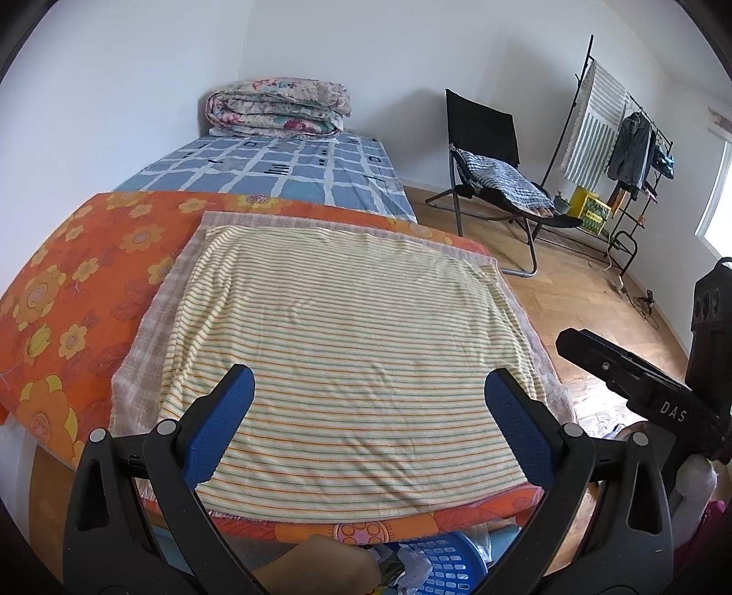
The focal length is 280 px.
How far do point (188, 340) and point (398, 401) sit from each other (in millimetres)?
260

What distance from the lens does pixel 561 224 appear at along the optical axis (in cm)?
105.1

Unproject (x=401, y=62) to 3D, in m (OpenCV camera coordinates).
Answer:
(0.217, -1.411, 1.334)

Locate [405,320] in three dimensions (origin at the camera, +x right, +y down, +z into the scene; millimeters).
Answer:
(56, 47, 410)

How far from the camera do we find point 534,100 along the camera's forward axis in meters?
1.426

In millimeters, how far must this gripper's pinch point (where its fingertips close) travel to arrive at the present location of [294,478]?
183

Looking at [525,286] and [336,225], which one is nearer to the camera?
[336,225]

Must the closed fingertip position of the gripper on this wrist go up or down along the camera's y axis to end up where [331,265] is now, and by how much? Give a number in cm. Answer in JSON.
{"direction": "up", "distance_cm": 7.3}

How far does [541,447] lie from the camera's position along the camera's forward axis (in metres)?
0.063

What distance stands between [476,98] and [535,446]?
2047 millimetres

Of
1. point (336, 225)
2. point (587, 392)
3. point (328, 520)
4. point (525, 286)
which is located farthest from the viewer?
point (525, 286)

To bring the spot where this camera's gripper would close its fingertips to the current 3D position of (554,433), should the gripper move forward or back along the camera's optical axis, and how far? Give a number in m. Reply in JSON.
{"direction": "back", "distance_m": 0.067}

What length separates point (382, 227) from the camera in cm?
63.9

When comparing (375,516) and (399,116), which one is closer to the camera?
(375,516)

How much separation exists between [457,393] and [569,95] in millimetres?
2370

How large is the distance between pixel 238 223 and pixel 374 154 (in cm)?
99.6

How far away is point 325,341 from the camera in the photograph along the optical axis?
34.7cm

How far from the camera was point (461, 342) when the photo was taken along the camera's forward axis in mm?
405

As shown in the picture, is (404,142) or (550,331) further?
(404,142)

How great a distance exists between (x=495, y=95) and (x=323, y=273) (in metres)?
1.886

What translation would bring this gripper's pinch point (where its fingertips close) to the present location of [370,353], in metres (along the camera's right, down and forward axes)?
(0.004, 0.047, 0.220)

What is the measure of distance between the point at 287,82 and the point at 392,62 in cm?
73.9

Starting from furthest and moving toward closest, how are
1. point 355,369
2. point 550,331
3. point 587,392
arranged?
point 550,331, point 587,392, point 355,369

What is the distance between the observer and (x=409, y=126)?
1.617 m

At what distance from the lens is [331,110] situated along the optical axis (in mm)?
1153

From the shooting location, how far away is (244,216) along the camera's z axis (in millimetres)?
503

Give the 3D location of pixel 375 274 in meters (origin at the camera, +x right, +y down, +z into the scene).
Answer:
(0.014, -0.023, 0.471)
